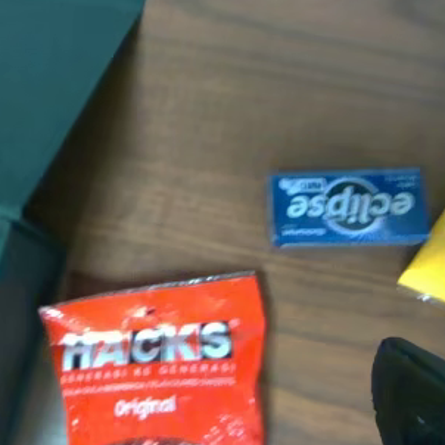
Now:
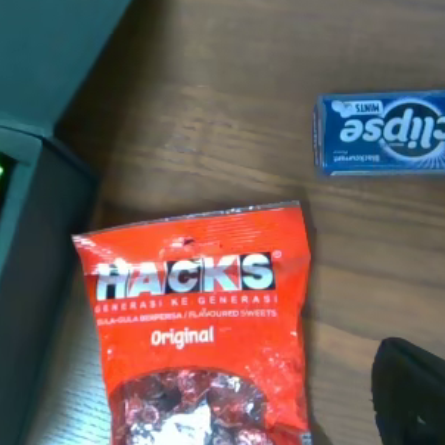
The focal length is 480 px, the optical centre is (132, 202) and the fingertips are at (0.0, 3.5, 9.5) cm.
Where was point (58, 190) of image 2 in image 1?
[26, 264]
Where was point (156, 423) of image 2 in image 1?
out of view
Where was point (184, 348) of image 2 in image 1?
[147, 418]
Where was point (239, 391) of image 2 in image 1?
out of view
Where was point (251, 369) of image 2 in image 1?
[211, 437]
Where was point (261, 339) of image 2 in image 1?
[220, 407]
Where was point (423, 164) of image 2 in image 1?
[363, 237]
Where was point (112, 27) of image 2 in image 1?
[79, 113]
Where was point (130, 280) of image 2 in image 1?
[95, 350]
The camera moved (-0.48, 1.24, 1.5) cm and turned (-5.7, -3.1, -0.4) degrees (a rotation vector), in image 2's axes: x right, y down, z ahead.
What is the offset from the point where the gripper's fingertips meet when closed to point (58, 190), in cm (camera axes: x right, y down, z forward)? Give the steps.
Same point in image 1: (26, 264)
Lens distortion: small
Without the rotation = (26, 264) rotated by (5.7, 3.1, 0.4) degrees = (53, 215)
Shift in y = 215 - 190 = 25 px
Pixels from centre = 215 - 202 = 13 px
Depth = (focal length * move down - pixels from centre * move ahead) / shift = (480 * 1.24 - 13 * 1.5) / 25 = (595.2 - 19.5) / 25 = 575.7 / 25 = 23.0 cm
Right of the camera = (x - centre x) * depth / focal length = (58 - 132) * 23.0 / 480 = -3.5 cm
Down from the camera = (y - centre y) * depth / focal length = (190 - 202) * 23.0 / 480 = -0.6 cm
From the fingertips = (right, down, depth) - fingertips = (-3.5, -0.6, 23.0) - (0.0, 3.5, 9.5) = (-3.5, -4.1, 13.5) cm
Is that point where the fingertips would close? no
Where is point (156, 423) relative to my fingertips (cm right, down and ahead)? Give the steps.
Same point in image 1: out of view, so can't triangulate
Depth by eye: about 21.5 cm
Right of the camera = (x - centre x) * depth / focal length = (156 - 132) * 21.5 / 480 = 1.1 cm
Down from the camera = (y - centre y) * depth / focal length = (423 - 202) * 21.5 / 480 = 9.9 cm
From the fingertips = (right, down, depth) - fingertips = (1.1, 9.9, 21.5) - (0.0, 3.5, 9.5) = (1.1, 6.4, 12.0) cm
Is that point where the fingertips would close? no
